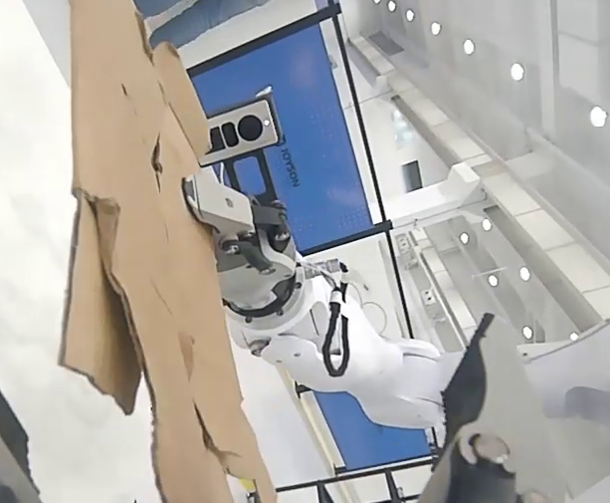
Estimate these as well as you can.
Query: Give me the range from the camera to point x=482, y=253. In mm, please. No need to be exact. Don't use digits.
Result: five thousand eight hundred twenty-six millimetres
Query: If you measured straight from point x=482, y=253 to point x=561, y=384 with a ruler, what would you get (mm)? No need to be exact. Don't use digits.
Result: five thousand five hundred seventy-two millimetres
Query: Please tell me whether point x=346, y=307 or point x=382, y=236 is farther from the camera.
Result: point x=382, y=236
